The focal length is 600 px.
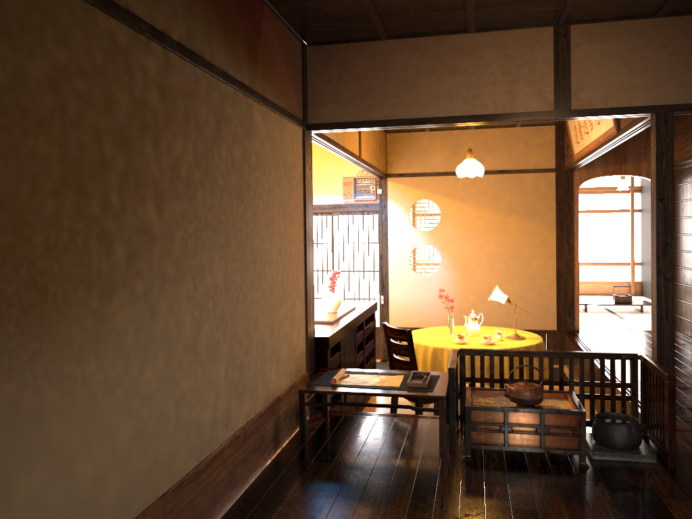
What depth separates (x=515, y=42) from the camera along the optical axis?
3910 mm

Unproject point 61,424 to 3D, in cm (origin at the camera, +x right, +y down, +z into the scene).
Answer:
(-81, 52, 170)

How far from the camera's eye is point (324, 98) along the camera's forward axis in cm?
419

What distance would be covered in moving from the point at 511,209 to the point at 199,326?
5872mm

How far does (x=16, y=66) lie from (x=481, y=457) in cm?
297

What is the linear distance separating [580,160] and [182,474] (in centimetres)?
537

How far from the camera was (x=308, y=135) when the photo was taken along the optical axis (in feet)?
13.9

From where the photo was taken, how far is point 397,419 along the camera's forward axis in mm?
4099

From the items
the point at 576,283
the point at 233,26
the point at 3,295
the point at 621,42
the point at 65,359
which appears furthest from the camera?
the point at 576,283

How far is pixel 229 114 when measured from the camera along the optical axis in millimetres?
2896

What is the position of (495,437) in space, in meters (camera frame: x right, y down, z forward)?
(0.84, 1.10, 3.36)

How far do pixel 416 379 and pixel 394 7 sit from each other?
2272 millimetres

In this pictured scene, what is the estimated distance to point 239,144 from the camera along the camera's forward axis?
302 centimetres

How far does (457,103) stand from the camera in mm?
3994

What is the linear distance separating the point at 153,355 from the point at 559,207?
6406 millimetres

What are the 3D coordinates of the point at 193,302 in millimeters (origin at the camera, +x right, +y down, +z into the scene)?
(-638, 252, 2508)

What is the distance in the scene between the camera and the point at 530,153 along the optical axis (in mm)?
7623

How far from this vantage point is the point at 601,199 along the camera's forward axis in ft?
50.6

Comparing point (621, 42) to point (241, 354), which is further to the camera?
point (621, 42)

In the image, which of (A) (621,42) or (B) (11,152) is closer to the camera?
(B) (11,152)

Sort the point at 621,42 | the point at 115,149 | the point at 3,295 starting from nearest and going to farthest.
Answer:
the point at 3,295, the point at 115,149, the point at 621,42

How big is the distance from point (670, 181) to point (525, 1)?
1438 millimetres
